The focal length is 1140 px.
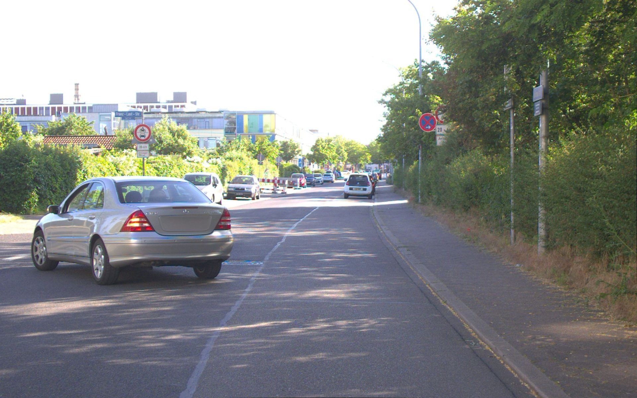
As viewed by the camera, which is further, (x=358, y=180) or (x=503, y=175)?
(x=358, y=180)

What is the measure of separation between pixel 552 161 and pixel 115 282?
6.68 m

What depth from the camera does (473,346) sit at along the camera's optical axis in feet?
31.7

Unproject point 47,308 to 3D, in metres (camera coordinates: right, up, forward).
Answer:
(-2.86, -1.21, 12.12)

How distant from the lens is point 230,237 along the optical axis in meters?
14.5

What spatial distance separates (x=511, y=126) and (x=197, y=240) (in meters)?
10.2

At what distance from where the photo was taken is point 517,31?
43.6ft

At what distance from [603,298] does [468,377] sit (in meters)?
4.51

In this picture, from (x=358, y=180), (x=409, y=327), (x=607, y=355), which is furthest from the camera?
(x=358, y=180)

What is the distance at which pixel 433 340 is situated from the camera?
390 inches

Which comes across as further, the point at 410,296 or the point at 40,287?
the point at 40,287

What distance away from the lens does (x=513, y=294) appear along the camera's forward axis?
42.7 ft

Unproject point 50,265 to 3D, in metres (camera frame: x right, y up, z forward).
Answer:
(-4.00, -1.05, 17.09)

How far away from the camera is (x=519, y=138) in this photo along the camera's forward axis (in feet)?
80.3

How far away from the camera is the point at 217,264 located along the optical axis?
1544 cm

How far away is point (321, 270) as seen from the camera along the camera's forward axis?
632 inches

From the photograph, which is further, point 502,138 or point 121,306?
point 502,138

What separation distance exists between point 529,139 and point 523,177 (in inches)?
56.0

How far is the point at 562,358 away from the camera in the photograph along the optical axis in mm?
8857

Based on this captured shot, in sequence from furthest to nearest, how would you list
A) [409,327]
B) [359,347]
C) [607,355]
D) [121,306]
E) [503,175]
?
[503,175] > [121,306] > [409,327] > [359,347] > [607,355]

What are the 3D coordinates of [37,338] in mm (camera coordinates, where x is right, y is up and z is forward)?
(-2462, -1259, 10047)

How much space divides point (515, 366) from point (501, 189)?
520 inches

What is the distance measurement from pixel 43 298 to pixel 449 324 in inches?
193
